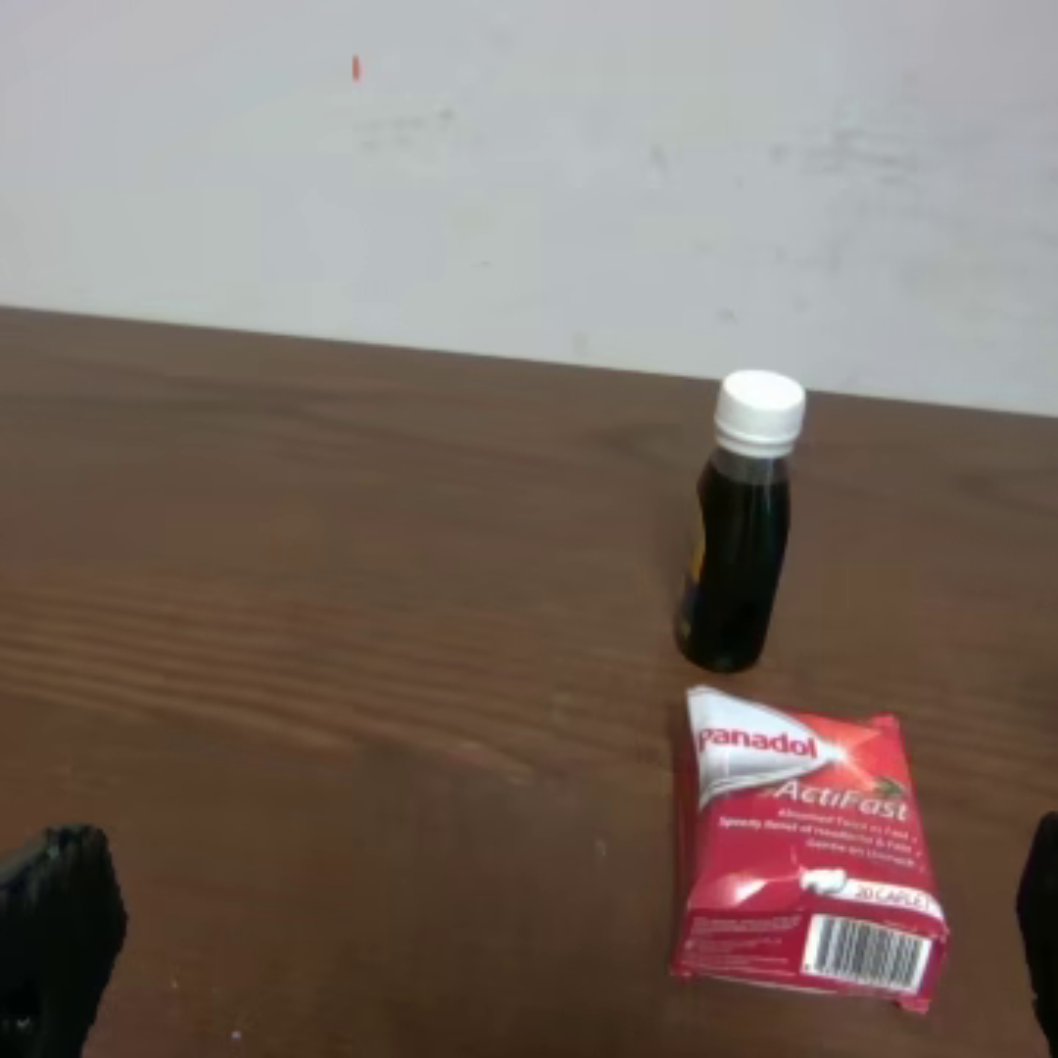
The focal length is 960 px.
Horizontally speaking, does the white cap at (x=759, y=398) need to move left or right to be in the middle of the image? left
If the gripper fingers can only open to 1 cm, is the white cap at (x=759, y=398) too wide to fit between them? yes
